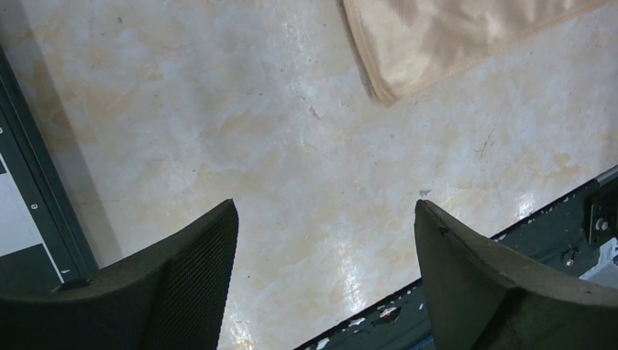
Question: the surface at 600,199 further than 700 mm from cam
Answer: No

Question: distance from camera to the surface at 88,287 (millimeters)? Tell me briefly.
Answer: In camera coordinates, the surface at 88,287 has a depth of 74 mm.

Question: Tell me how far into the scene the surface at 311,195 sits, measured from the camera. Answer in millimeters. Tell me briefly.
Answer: The camera is separated from the surface at 311,195 by 263 mm.

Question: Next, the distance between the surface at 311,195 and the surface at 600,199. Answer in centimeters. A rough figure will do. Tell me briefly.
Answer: From the surface at 311,195 to the surface at 600,199 it is 34 cm.

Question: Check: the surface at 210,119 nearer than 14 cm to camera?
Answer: No

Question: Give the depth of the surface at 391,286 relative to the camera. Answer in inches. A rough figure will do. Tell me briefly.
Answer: The surface at 391,286 lies at roughly 13 in from the camera.

